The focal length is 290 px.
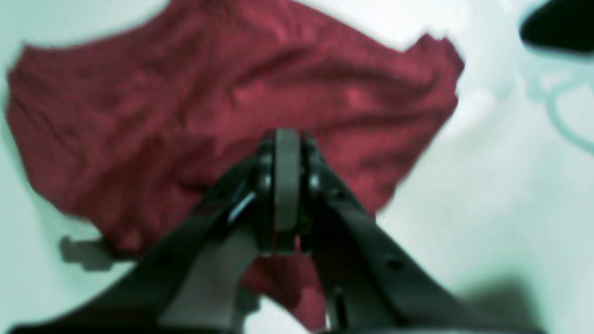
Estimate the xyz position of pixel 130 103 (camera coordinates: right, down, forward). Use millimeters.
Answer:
(-118, -45, 202)

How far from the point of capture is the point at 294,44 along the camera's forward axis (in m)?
0.222

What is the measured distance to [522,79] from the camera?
9.30 inches

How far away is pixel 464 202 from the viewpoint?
20.7 centimetres

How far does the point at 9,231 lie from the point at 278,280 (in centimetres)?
17.5

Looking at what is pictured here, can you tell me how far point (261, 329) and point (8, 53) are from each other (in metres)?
0.266

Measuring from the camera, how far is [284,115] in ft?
0.697

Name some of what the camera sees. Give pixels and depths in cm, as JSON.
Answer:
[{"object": "cloth", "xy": [179, 100], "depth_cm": 20.5}]

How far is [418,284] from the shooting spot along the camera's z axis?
58mm

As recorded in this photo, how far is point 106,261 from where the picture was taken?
178 millimetres

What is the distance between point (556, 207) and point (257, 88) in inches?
9.07

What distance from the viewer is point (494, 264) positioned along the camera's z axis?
19.8 cm

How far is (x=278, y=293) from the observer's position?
18.1 centimetres

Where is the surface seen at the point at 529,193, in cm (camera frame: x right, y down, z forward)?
(16.6, 1.9, 21.2)

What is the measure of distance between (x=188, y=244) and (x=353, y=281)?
0.040m
